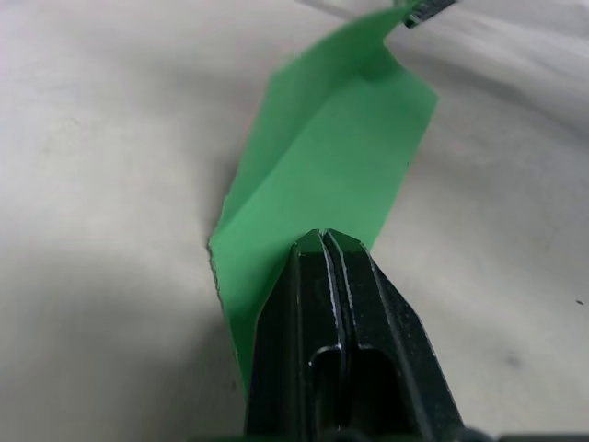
distance from camera to the point at (544, 125) (centimetres): 16.4
distance from camera to the point at (95, 331) (centimetres): 8.1
camera range to the point at (81, 385) (centimetres): 7.4
the point at (384, 244) camera depth (centimetres): 11.0
farthest of the point at (393, 145) and the point at (220, 43): point at (220, 43)
the point at (456, 126) z distance from camera (centimetres): 15.2
